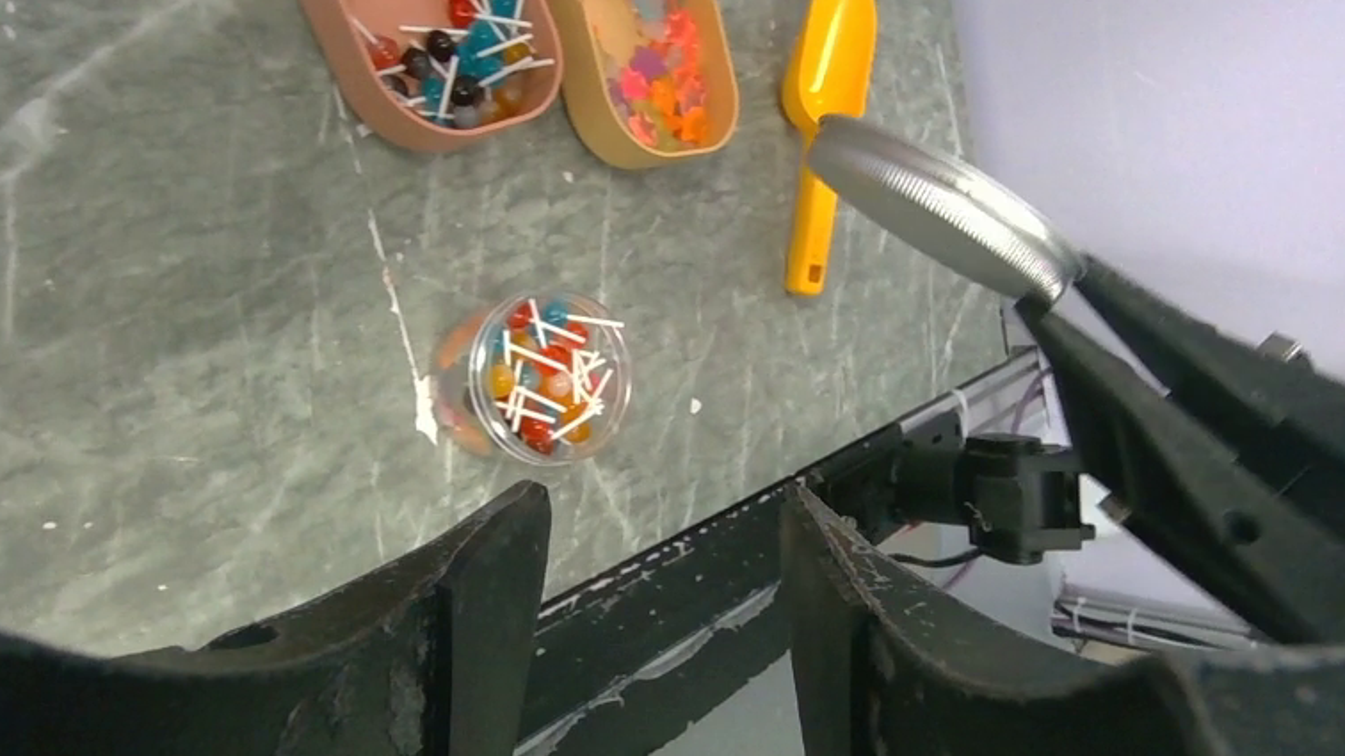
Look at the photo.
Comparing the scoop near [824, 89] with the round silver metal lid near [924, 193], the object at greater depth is the scoop.
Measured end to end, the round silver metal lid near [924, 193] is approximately 74 millimeters.
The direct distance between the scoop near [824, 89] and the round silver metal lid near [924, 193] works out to 388 millimeters.
